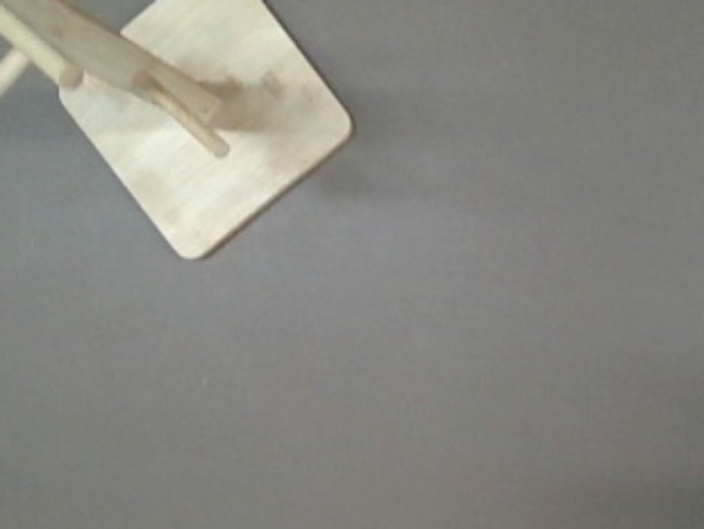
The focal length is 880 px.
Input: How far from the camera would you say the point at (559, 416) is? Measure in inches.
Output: 24.5 inches
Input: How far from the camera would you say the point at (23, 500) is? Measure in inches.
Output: 27.5 inches
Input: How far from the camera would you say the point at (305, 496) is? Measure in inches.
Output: 25.9 inches
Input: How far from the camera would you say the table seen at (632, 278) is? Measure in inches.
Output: 24.2 inches
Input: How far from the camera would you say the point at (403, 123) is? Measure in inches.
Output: 25.6 inches
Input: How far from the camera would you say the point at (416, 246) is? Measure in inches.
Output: 25.4 inches
